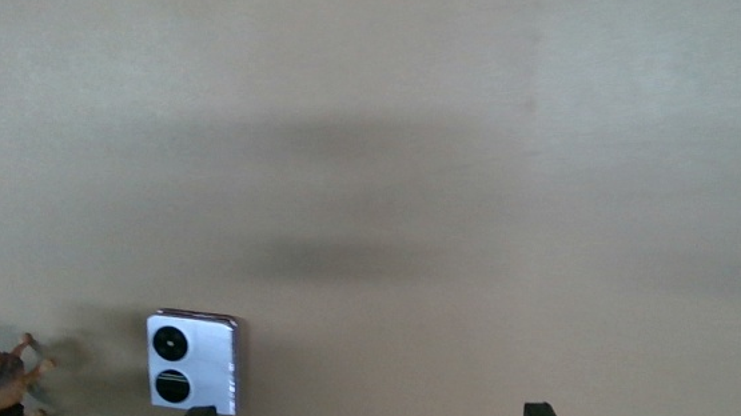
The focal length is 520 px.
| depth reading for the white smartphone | 42.3 centimeters |
